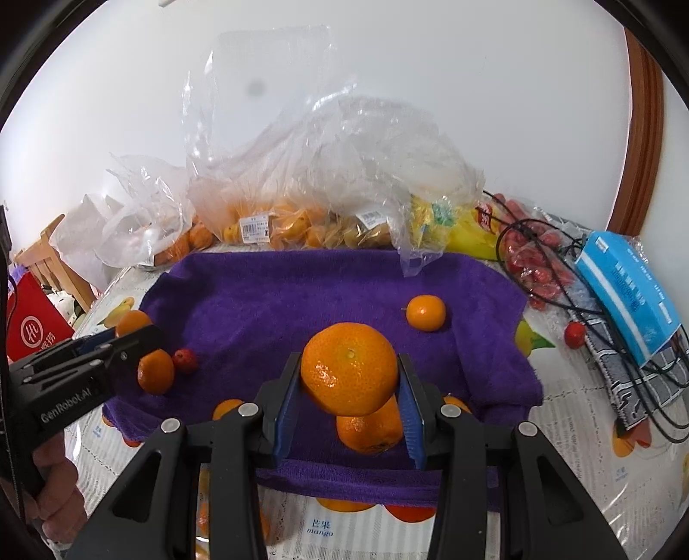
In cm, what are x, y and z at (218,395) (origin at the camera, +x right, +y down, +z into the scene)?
(-10.8, 8.5, 18.9)

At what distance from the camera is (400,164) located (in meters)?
0.244

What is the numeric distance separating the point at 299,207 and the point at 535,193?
38.2 centimetres

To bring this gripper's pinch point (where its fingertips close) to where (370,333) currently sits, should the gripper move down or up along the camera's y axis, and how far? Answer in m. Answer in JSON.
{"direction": "up", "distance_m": 0.019}

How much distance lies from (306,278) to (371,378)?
0.198 meters

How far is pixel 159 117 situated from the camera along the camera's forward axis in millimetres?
314

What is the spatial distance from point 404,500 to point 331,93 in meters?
0.320

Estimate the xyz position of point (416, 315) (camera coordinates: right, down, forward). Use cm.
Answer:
(5.6, 1.9, 21.6)

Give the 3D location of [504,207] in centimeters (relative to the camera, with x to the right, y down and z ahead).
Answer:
(22.2, -12.2, 31.8)

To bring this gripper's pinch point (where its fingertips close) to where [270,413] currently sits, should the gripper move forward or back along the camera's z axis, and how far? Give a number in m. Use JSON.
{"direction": "back", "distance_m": 0.055}

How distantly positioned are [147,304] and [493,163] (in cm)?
49.7

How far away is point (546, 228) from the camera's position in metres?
0.271

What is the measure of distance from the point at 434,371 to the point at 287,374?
137mm

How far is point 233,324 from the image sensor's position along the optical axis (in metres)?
0.248

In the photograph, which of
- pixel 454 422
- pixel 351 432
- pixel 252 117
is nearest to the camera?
pixel 454 422

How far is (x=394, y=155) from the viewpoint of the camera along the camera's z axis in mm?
243

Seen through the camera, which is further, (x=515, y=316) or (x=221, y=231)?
(x=221, y=231)

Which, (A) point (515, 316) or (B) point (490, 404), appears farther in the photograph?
(A) point (515, 316)

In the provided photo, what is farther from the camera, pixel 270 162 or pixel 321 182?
pixel 321 182

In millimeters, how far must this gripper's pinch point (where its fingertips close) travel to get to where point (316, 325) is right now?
115

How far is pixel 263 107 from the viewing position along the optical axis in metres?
0.317

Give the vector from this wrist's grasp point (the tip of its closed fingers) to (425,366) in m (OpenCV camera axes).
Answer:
(0.060, 0.022, 0.070)

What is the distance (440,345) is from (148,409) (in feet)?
0.879

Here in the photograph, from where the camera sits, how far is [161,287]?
9.25 inches

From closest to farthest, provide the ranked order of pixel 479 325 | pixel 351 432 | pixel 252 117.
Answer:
pixel 351 432
pixel 479 325
pixel 252 117

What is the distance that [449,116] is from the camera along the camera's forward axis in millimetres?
298

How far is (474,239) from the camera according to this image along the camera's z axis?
282 millimetres
